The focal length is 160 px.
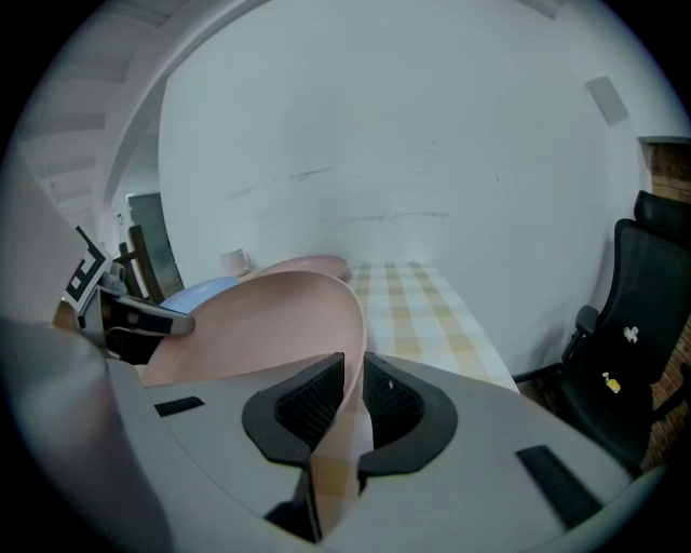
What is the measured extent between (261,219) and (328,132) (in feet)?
1.17

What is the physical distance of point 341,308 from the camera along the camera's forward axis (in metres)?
0.16

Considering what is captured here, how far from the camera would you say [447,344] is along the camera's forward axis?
18.4 centimetres

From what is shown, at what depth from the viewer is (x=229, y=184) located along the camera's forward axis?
0.49m

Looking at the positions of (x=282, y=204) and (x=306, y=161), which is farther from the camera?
(x=282, y=204)

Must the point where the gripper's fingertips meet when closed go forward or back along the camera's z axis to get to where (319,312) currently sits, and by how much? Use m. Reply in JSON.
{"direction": "forward", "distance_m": 0.068}

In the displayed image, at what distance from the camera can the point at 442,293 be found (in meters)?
0.29

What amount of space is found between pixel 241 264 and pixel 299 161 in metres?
0.39

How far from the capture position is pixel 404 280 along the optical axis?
366 millimetres

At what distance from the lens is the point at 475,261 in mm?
436

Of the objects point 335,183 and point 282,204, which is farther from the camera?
point 282,204

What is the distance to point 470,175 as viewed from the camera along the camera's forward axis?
0.35 meters

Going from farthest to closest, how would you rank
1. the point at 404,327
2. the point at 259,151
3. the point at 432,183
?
the point at 259,151, the point at 432,183, the point at 404,327

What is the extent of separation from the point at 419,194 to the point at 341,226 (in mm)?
240

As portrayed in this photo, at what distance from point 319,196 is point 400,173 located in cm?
24.1

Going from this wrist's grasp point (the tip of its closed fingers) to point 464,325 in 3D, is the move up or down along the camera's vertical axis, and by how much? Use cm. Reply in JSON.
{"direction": "down", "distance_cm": 2.2}

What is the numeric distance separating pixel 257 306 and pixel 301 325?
8.3 cm

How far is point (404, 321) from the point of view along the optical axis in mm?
238

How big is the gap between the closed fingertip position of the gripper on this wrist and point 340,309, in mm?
57

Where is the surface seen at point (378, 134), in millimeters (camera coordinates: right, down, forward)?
(74, -382, 363)

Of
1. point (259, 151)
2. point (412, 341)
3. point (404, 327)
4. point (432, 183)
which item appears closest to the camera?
point (412, 341)

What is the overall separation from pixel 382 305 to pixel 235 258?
1.627 feet

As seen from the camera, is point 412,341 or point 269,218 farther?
point 269,218

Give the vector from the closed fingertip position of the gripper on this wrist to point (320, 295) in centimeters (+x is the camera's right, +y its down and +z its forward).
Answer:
(-2.9, -2.9, 7.9)

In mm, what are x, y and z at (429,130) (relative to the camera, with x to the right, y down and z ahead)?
(211, -391, 332)

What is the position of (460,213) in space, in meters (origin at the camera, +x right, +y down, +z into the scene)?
(0.310, -0.174, 0.399)

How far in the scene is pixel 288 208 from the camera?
1.601 ft
